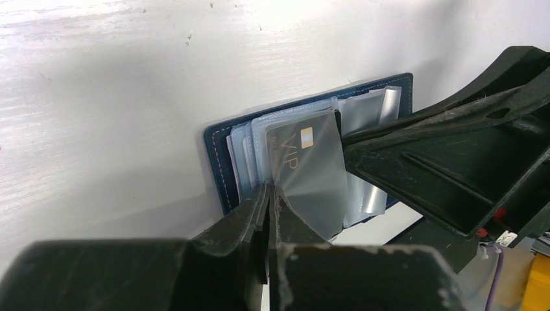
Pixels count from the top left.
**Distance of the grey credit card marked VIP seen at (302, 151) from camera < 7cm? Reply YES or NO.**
NO

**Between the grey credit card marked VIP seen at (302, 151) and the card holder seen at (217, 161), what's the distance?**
approx 4.7cm

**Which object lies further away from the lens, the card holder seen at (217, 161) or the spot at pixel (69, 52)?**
The card holder seen at (217, 161), by depth.

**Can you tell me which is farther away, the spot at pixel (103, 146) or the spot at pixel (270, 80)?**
Probably the spot at pixel (270, 80).

